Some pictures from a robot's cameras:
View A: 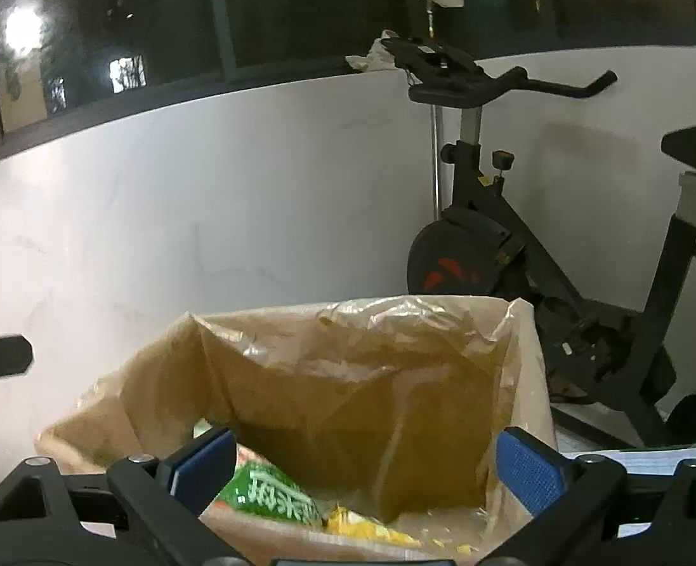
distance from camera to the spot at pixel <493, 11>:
1.270 m
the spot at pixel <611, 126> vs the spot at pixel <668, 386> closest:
the spot at pixel <668, 386>
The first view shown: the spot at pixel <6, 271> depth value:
0.869 m
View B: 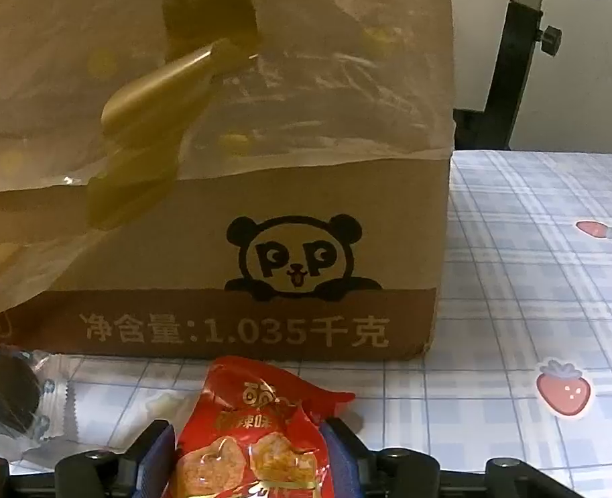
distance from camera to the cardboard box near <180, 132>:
0.136 m
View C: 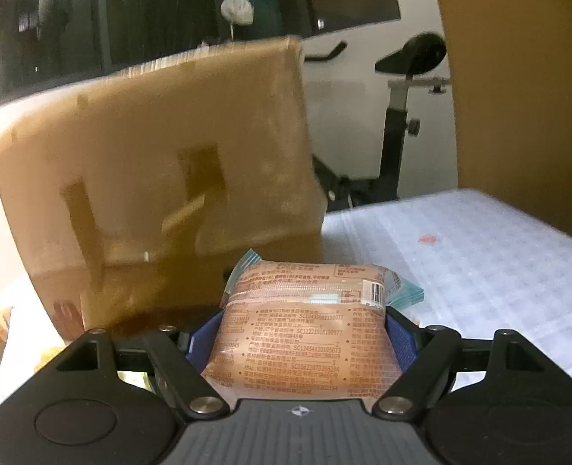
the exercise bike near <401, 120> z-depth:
0.841 m
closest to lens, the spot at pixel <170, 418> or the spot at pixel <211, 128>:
the spot at pixel <170, 418>
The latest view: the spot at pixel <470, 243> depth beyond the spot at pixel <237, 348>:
0.201 m
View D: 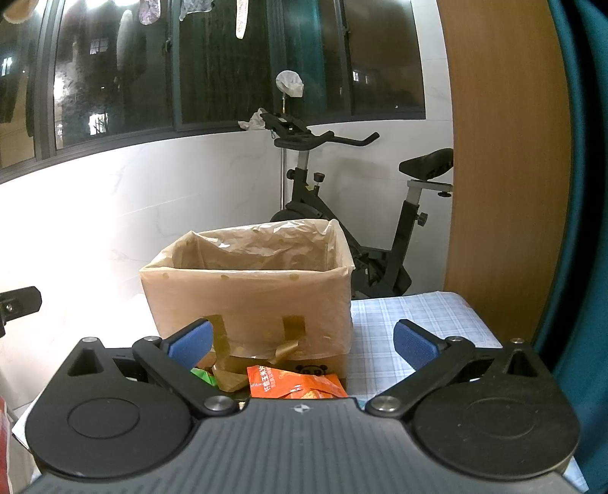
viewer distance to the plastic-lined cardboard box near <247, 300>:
0.331 m
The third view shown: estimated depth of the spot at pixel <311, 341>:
0.109 m
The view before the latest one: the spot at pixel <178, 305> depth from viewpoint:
0.233 m
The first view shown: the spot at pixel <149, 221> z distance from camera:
1.040 m
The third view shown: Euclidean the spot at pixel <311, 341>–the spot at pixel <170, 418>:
0.066 m
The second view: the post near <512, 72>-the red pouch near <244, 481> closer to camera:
the red pouch
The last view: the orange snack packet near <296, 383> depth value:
0.295 m
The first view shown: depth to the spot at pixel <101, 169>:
0.961 m
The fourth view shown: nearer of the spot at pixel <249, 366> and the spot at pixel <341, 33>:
the spot at pixel <249, 366>
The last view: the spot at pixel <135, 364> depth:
0.074 m
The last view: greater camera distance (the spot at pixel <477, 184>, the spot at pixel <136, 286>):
the spot at pixel <136, 286>
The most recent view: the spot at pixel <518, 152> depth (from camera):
0.449 m
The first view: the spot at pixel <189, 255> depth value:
1.105 m
